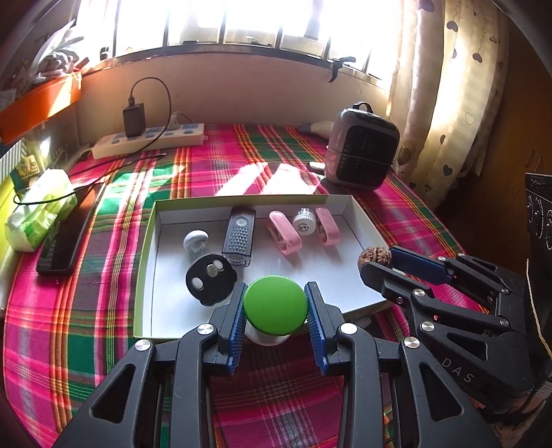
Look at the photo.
Prompt: What's the camera depth reading for the point at 99,216 (inches)? Answer in JSON.
Response: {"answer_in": 8}

Prompt: How far off is the point at 318,328 from whoever took this picture (inches)? Answer in JSON.
Response: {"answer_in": 3}

Prompt: What's the range from the camera to the point at 336,309 (inches)? Answer in JSON.
Response: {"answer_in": 4}

Prompt: distance camera the point at 305,361
(in inches) Answer in JSON.
Response: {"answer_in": 6}

